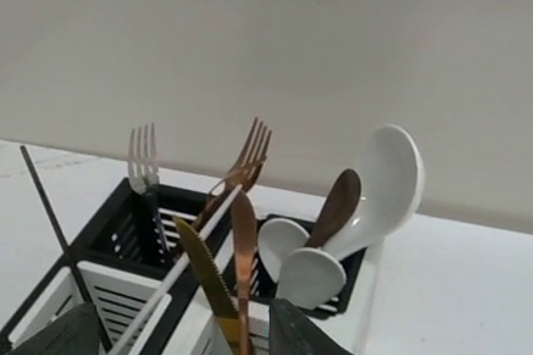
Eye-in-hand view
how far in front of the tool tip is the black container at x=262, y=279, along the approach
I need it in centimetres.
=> 18.1 centimetres.
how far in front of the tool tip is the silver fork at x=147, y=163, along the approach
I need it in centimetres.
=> 26.0 centimetres.
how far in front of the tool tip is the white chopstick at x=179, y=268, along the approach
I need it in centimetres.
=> 14.1 centimetres.
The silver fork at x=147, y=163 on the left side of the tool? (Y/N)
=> Y.
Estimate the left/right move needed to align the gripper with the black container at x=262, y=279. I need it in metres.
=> 0.053 metres right.
